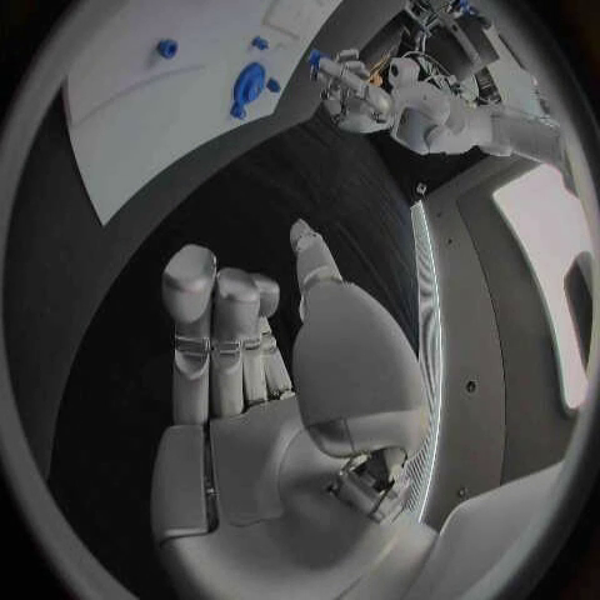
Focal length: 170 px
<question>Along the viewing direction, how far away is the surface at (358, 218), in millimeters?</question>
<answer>1155 millimeters from the camera.</answer>
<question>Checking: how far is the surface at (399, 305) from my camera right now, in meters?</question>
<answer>I'd estimate 1.216 meters.</answer>
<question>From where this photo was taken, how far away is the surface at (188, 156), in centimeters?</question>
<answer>Maybe 19.7 centimeters.</answer>
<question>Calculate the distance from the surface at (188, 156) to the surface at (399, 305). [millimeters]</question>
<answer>My estimate is 1452 millimeters.</answer>
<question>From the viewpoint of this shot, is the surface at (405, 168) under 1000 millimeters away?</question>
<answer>no</answer>
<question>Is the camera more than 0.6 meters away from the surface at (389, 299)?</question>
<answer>yes</answer>
